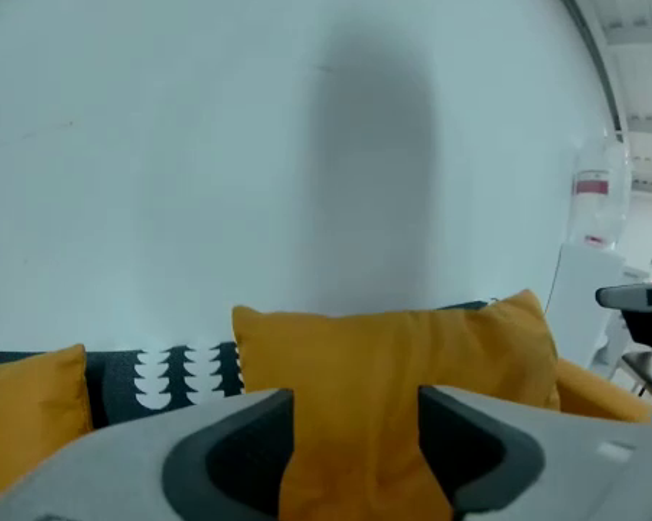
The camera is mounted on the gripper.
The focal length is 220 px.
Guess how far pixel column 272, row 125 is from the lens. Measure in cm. 24.5 cm
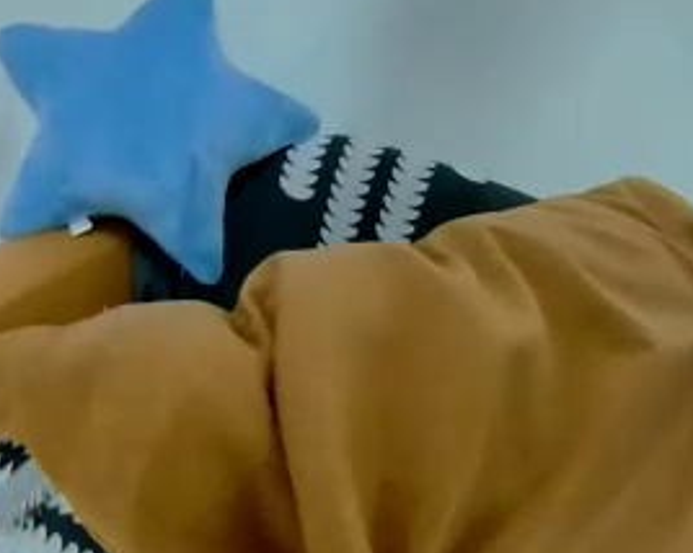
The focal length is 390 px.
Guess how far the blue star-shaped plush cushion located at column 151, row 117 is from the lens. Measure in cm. 38.1 cm
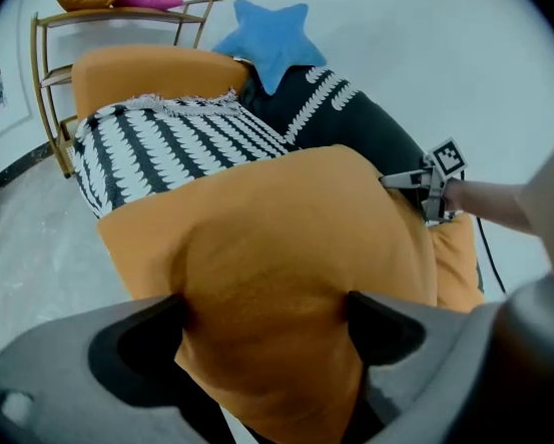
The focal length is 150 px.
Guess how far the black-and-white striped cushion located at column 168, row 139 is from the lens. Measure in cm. 22.0 cm
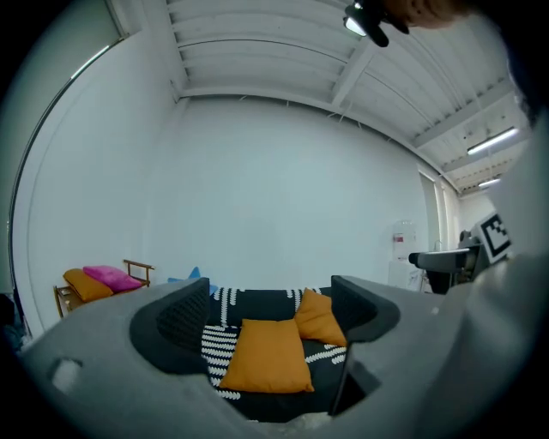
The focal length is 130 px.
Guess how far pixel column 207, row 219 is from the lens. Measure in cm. 101.1 cm
